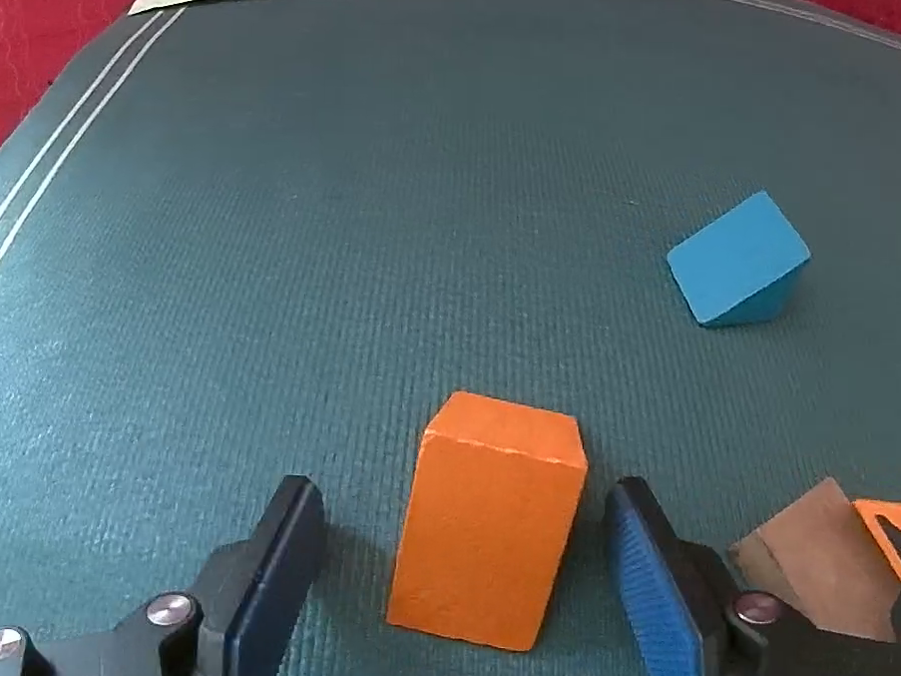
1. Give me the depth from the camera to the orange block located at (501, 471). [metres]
about 0.104 metres
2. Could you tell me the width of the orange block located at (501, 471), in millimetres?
about 29 millimetres
